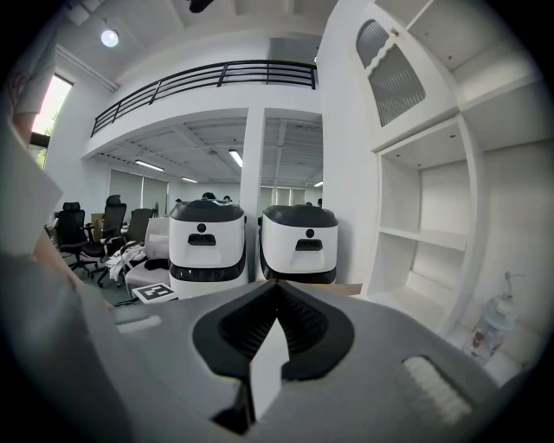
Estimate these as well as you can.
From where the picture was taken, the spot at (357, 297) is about 37.4cm away.
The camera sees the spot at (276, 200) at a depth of 620.5cm.
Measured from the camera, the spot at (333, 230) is 78.3cm away.
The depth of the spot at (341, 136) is 97.9cm.
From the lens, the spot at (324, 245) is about 75.7cm away.
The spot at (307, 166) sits 387.5cm from the camera.
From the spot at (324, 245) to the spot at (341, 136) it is 96.0cm.
